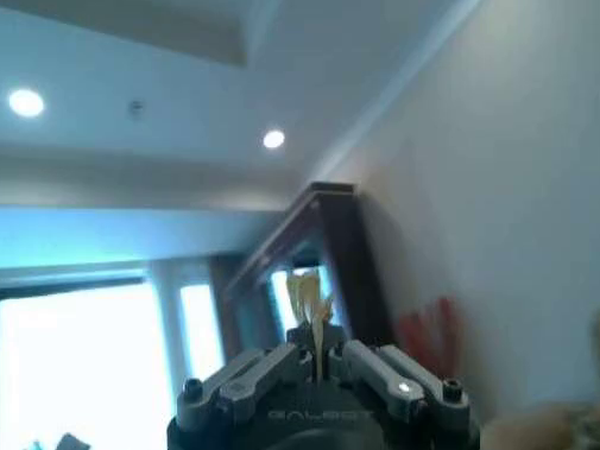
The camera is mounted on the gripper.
Can you tell me whether the spot at pixel 46,308 or the spot at pixel 357,272 is closer to the camera?
A. the spot at pixel 46,308
B. the spot at pixel 357,272
Answer: B
Check which of the spot at pixel 386,234 and the spot at pixel 172,279 is farther from the camera.
A. the spot at pixel 386,234
B. the spot at pixel 172,279
Answer: B
I'd like the distance from the camera to the spot at pixel 100,406.
A. 10.5 feet
B. 5.6 feet
Answer: A
